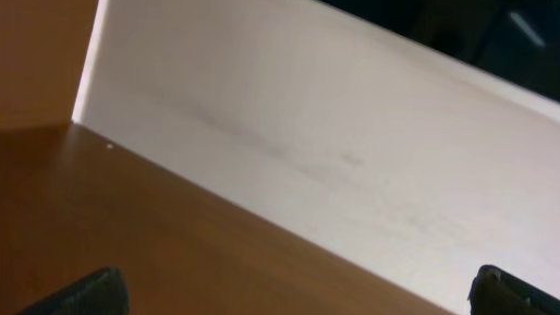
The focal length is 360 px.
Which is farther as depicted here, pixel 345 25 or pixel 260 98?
pixel 260 98

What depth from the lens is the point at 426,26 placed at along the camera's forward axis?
59.3 centimetres

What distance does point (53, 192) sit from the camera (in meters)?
0.494

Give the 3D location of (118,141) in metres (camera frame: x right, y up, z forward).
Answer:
(-0.318, 0.032, 0.718)

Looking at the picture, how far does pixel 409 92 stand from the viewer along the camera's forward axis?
1.828 feet

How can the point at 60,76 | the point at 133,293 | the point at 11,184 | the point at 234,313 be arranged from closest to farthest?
the point at 133,293, the point at 234,313, the point at 11,184, the point at 60,76

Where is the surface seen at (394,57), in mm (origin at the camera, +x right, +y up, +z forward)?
(184, 160, 554)

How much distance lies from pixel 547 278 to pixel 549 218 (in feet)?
0.339

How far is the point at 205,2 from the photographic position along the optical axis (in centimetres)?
62.0

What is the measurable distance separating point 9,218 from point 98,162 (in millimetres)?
206

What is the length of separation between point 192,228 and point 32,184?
0.217 m

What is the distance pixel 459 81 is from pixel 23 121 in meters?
0.719

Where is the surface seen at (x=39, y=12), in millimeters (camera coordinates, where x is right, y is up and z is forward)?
(-372, 225, 570)

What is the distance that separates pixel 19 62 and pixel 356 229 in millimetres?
609

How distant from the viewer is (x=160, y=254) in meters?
0.457

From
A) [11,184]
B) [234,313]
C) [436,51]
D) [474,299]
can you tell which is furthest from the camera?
[436,51]

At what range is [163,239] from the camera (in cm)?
48.9

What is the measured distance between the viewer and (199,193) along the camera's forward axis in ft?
2.149

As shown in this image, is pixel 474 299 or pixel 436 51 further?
pixel 436 51

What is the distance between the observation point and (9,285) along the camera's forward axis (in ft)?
1.111

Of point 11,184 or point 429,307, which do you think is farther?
point 429,307

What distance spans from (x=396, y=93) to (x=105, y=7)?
552 millimetres

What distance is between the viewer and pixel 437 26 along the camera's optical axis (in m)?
0.588
